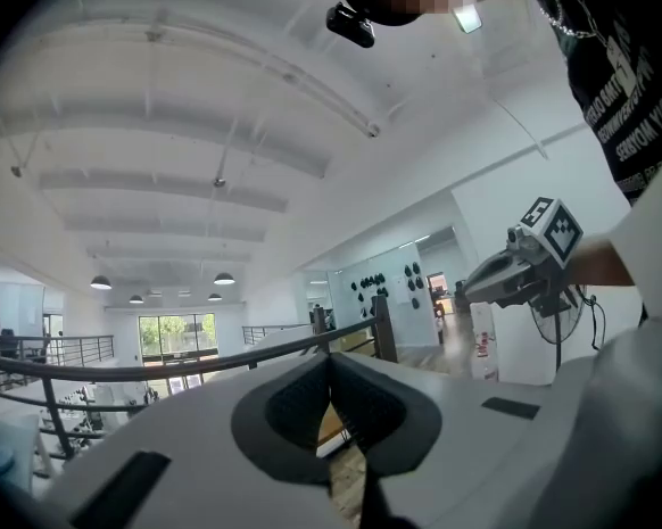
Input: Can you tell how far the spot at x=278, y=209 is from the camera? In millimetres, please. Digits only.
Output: 3833
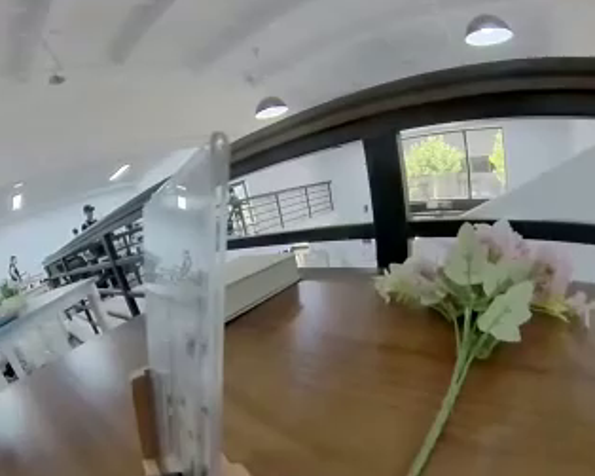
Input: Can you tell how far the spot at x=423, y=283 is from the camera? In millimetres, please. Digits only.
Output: 289
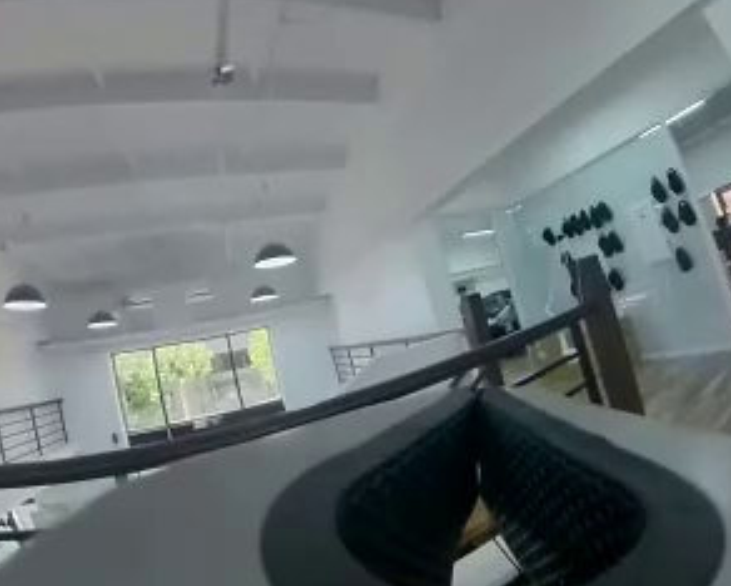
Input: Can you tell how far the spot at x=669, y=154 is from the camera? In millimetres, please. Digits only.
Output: 2623
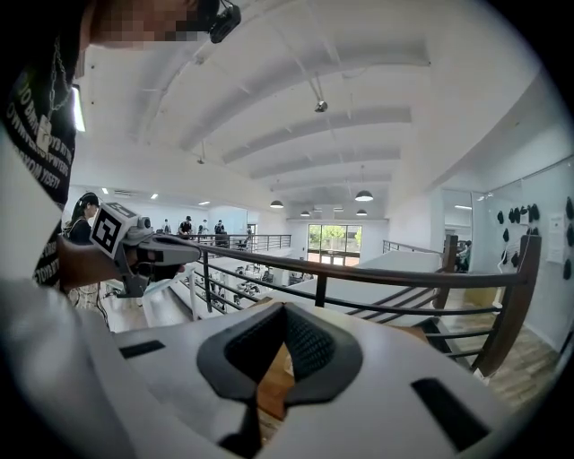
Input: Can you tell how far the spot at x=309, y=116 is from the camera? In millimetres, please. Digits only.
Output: 2432
